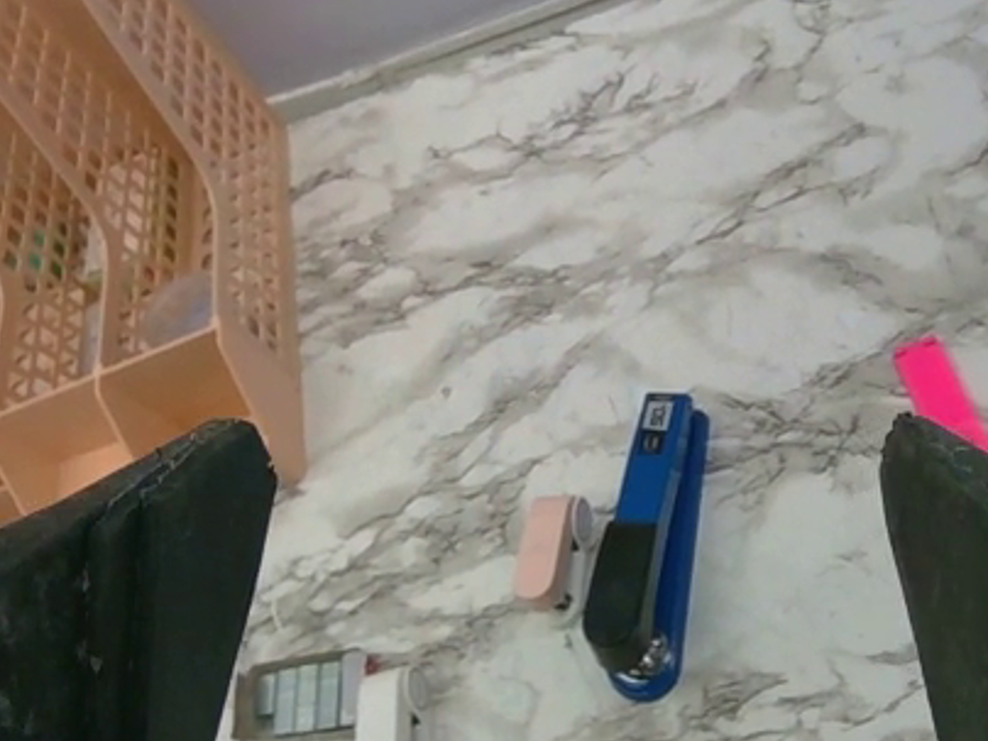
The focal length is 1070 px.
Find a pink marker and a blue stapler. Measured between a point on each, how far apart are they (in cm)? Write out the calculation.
Pink marker: pixel (928, 377), depth ≈ 54.7 cm
Blue stapler: pixel (634, 622), depth ≈ 47.3 cm
Difference in the image plane ≈ 18.5 cm
Depth difference = 54.7 - 47.3 = 7.4 cm
Distance = √(difference in the image plane² + depth difference²) = √(18.5² + 7.4²) = 19.9 cm
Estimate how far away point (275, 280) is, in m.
0.70
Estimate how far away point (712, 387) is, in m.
0.59
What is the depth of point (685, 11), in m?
0.76
